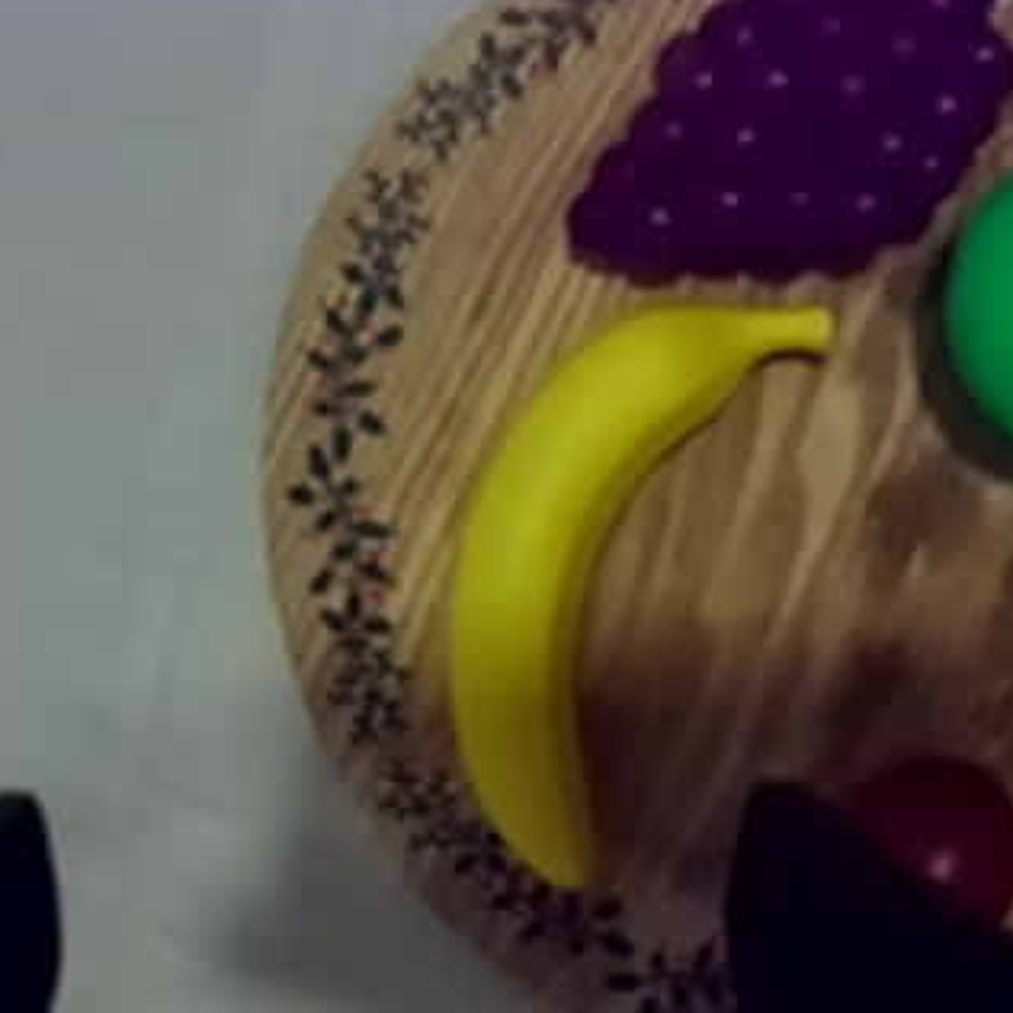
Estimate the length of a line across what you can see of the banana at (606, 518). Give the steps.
True span ≈ 13.5 cm
Edges: (479, 800), (702, 306)
Span in pixels = sqrt((702 - 479)^2 + (800 - 306)^2) = 542 px
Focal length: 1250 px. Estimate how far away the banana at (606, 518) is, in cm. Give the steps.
Depth = focal length * true span / span in pixels = 1250 * 13.5 / 542 = 31.1 cm
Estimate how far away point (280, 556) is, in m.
0.341
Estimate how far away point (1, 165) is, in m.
0.377
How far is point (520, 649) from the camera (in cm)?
30.0
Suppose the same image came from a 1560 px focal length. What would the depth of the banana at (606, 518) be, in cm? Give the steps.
Depth = focal length * true span / span in pixels = 1560 * 13.5 / 542 = 38.9 cm
